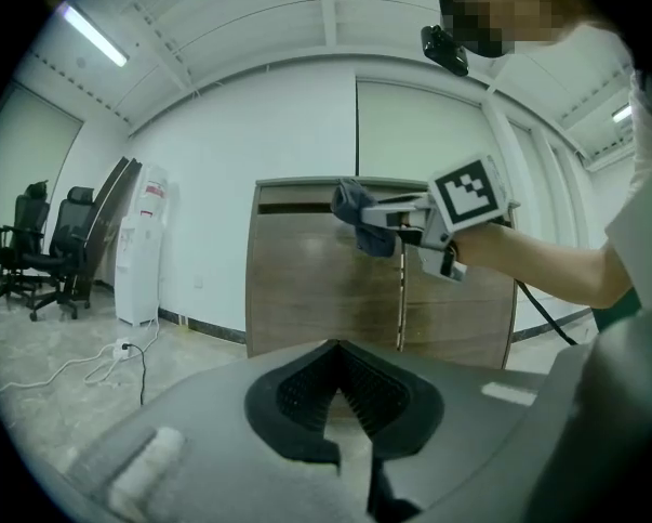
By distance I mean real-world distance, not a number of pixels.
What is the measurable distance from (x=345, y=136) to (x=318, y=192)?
2.868 ft

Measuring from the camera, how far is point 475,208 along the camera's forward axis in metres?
0.117

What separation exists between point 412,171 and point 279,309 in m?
1.303

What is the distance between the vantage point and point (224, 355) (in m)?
0.752

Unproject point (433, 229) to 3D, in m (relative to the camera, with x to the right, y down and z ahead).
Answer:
(0.116, -0.036, 0.155)

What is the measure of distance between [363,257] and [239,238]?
34.76 inches

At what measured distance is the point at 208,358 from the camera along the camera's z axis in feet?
2.253

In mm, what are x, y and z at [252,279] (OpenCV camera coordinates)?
(-179, 44, 376)

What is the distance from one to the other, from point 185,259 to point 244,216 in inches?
23.66

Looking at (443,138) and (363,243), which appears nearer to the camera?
(363,243)

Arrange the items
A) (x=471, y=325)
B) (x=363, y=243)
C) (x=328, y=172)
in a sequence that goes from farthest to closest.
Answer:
(x=328, y=172), (x=471, y=325), (x=363, y=243)

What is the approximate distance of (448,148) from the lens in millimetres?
1010

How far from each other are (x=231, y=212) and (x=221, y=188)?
235 mm

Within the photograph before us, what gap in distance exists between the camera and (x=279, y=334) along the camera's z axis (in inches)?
14.28

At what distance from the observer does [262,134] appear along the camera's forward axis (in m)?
0.994

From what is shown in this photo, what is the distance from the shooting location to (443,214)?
0.452 ft

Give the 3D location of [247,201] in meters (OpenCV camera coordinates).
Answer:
(-0.513, -0.385, 0.968)

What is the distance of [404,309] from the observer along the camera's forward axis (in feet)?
1.106

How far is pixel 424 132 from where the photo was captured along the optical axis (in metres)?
1.042

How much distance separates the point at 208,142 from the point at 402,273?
1.762m

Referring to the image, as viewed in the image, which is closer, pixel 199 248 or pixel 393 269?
pixel 393 269

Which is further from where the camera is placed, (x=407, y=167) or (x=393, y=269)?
(x=407, y=167)

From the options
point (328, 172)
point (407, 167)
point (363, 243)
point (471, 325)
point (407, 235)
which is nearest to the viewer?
point (407, 235)
